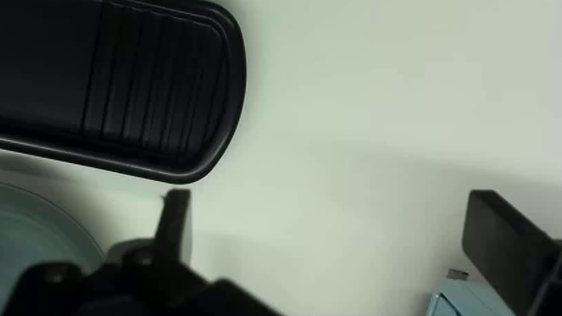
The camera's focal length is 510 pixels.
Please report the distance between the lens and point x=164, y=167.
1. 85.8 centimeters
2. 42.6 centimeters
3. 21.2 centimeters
2
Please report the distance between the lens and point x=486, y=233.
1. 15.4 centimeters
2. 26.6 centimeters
1
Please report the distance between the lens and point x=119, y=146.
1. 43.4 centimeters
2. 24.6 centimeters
1
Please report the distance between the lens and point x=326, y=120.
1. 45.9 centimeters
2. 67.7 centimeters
1
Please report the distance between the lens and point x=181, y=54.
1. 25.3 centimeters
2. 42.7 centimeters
2
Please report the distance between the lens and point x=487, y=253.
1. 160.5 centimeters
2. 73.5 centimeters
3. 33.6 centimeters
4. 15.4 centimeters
4
